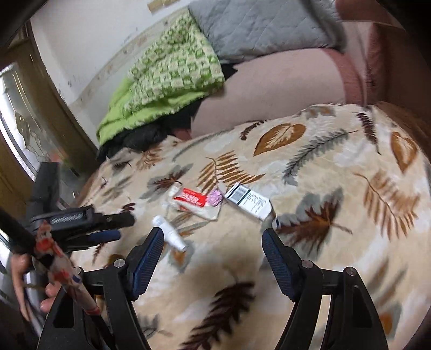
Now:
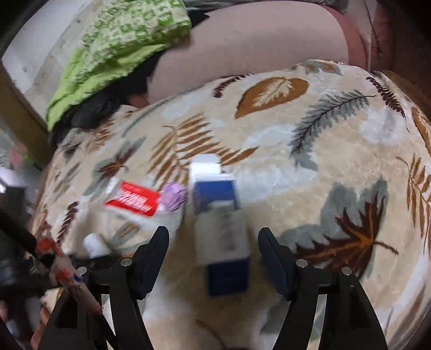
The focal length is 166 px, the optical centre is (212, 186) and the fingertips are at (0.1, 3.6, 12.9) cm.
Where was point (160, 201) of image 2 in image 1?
[207, 200]
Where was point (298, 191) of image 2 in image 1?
[284, 196]
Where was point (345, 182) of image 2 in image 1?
[314, 191]
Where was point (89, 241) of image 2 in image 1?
[157, 219]
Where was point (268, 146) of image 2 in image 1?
[271, 173]
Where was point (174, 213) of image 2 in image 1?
[215, 207]
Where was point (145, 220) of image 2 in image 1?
[199, 209]
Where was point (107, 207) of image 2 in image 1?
[172, 201]
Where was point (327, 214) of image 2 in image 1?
[300, 208]
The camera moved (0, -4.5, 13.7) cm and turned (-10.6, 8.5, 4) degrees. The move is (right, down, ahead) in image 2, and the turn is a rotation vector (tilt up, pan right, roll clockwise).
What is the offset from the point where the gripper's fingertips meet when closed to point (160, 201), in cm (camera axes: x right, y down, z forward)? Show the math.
Same point in image 1: (207, 200)
Lens distortion: small
Without the rotation = (207, 200) rotated by (10.6, -8.5, -4) degrees = (182, 170)
Parallax in y = 170 - 201 = -31 px
Pixels from centre = 170 - 186 = -16 px
Depth = (focal length * move down - pixels from centre * move ahead) / parallax = (166 * (-4.5) - (-16) * 13.7) / (-31) = (-747 - (-219.2)) / (-31) = -527.8 / (-31) = 17.0 cm
Right of the camera ~ -5.6 cm
Down from the camera ~ 1.6 cm
Offset = (right, down, depth) - fingertips = (-5.6, 1.6, 17.0) - (0.1, 3.6, 12.9) = (-5.7, -2.0, 4.1) cm
Is that point where the fingertips would close? no
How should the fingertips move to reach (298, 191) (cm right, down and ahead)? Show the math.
Same point in image 1: (284, 196)
Lens distortion: noticeable, but triangulation still works here
Without the rotation = (284, 196) rotated by (10.6, -8.5, -4) degrees = (256, 161)
Parallax in x = 256 - 298 = -42 px
Pixels from centre = 256 - 212 = 44 px
Depth = (focal length * move right - pixels from centre * move ahead) / parallax = (166 * 0 - 44 * 13.7) / (-42) = (0 - 602.8) / (-42) = -602.8 / (-42) = 14.4 cm
Right of the camera ~ 8.3 cm
Down from the camera ~ 0.4 cm
Offset = (right, down, depth) - fingertips = (8.3, 0.4, 14.4) - (0.1, 3.6, 12.9) = (8.2, -3.2, 1.5) cm
Is that point where the fingertips would close? no
